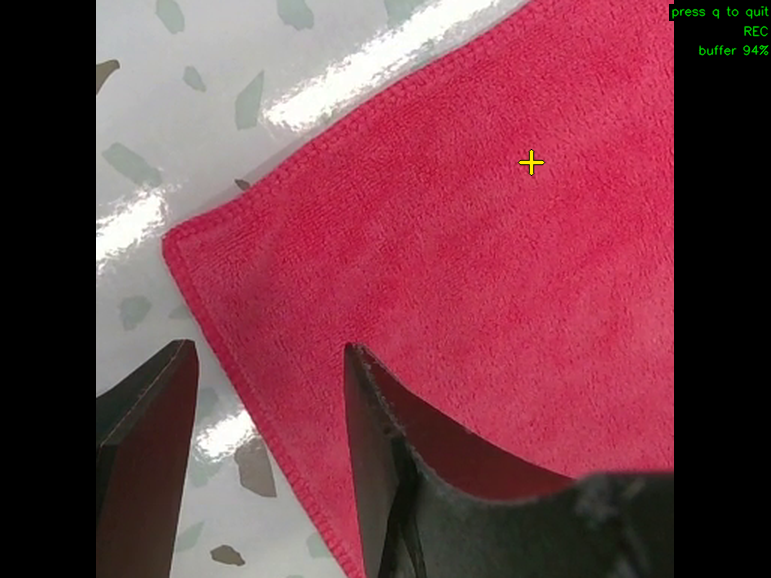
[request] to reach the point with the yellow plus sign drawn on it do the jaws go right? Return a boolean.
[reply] True
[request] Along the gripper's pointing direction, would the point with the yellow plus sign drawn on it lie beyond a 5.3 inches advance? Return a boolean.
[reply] False
